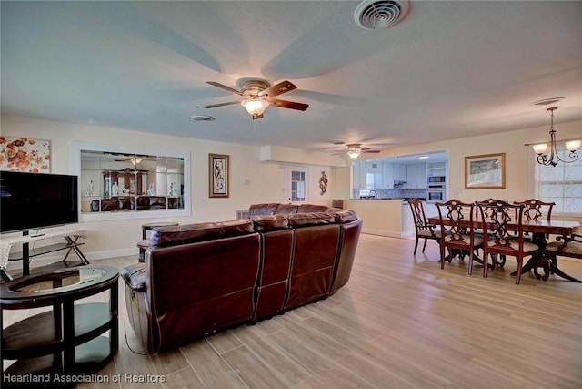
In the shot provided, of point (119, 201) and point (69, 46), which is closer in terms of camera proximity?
point (69, 46)

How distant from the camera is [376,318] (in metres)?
2.50

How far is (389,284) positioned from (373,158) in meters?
4.77

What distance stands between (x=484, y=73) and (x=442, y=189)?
22.2 ft

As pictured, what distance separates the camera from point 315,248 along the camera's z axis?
2.62 metres

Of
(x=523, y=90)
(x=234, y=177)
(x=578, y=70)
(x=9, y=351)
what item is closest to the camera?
(x=9, y=351)

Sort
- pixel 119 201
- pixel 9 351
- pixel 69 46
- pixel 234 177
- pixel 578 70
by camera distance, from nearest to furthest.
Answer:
pixel 9 351 → pixel 69 46 → pixel 578 70 → pixel 119 201 → pixel 234 177

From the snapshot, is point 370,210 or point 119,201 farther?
point 370,210

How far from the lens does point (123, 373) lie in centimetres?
175

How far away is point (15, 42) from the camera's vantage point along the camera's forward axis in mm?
2092

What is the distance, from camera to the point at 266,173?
7055mm

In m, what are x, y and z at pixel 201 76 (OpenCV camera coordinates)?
(-0.90, -1.18, 2.72)

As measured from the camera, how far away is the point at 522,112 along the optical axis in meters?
3.91

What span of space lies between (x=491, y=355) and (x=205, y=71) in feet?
10.8

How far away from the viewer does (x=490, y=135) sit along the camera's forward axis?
17.7 feet

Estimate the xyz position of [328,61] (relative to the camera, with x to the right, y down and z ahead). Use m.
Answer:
(0.33, -1.17, 2.39)

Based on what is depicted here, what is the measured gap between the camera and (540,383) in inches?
65.1

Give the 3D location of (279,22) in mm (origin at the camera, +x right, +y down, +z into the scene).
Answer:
(-78, -1186, 1863)

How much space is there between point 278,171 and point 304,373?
19.1ft

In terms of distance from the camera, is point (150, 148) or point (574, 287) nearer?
point (574, 287)

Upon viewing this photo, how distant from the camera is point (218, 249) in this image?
201 cm

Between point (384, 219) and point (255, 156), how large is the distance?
3748 millimetres

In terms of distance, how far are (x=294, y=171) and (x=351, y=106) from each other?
4205 millimetres
